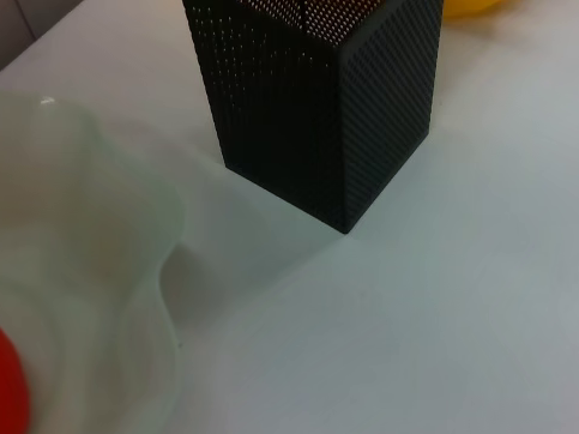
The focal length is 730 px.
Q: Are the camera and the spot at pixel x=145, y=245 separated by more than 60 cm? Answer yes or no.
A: No.
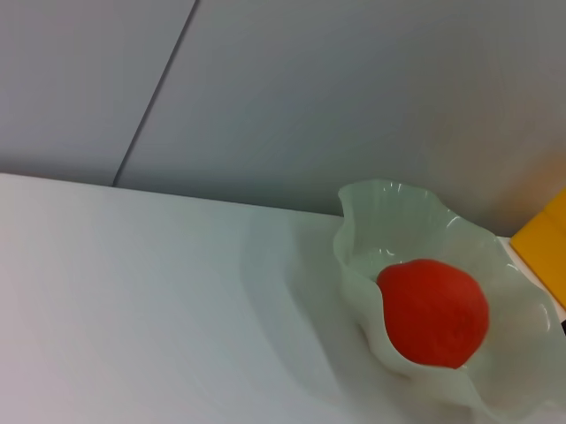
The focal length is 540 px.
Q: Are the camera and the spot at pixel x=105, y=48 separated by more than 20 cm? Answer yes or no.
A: Yes.
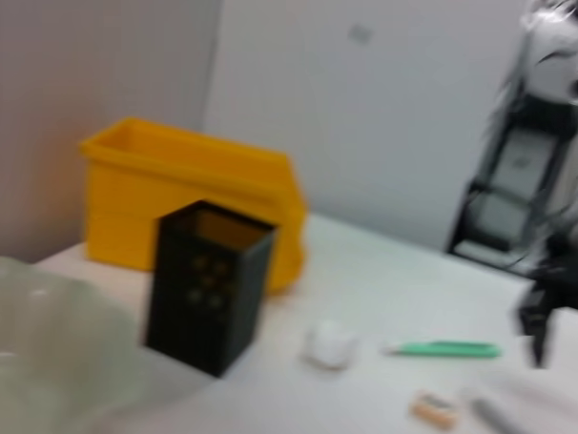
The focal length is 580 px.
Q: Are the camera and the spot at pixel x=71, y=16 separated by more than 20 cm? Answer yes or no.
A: Yes.
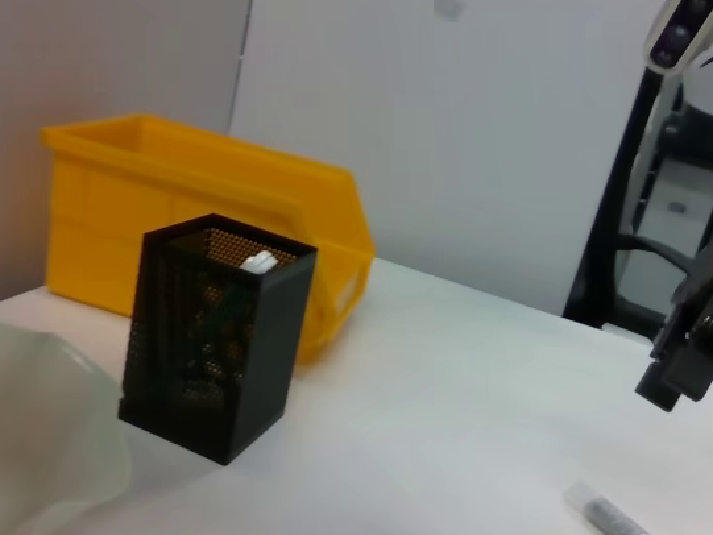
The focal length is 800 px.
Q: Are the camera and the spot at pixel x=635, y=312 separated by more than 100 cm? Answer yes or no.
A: Yes.
